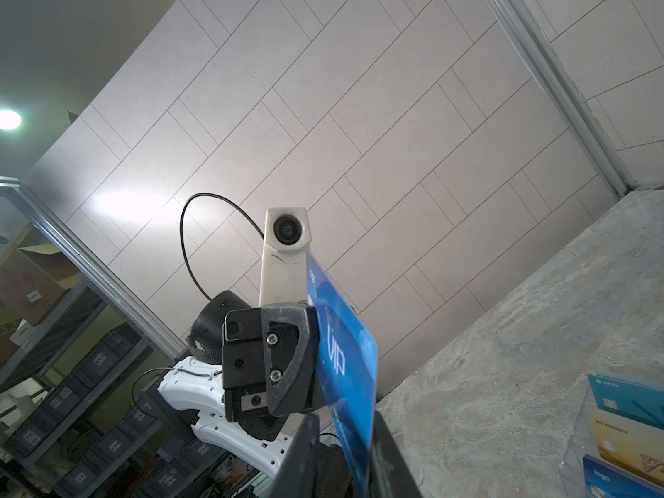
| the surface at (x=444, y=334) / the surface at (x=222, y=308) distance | 0.587 m |
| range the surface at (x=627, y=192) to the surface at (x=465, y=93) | 0.405 m |
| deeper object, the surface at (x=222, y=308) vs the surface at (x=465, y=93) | The surface at (x=465, y=93) |
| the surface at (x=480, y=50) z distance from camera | 0.610 m |
